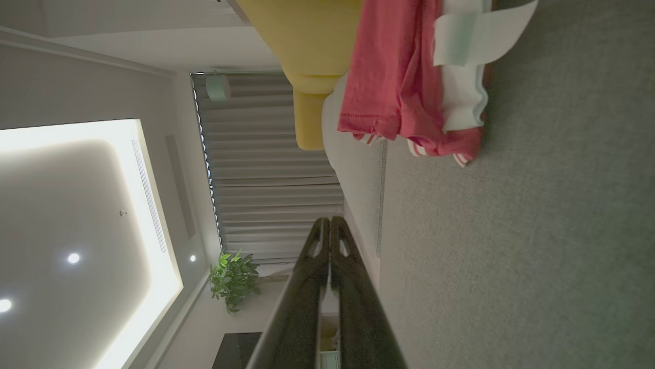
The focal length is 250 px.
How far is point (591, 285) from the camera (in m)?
0.100
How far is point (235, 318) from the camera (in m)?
3.207
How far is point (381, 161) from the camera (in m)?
0.570
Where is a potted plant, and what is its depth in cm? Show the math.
Pixel: (233, 273)
Edge pixels: (212, 297), (254, 263)
Size in the image = sqrt((254 - 212)^2 + (297 - 263)^2) = 54 px
True size ≈ 77.2 cm
Distance = focal length * true size / size in the image = 250 * 77.2 / 54 = 357.4 cm
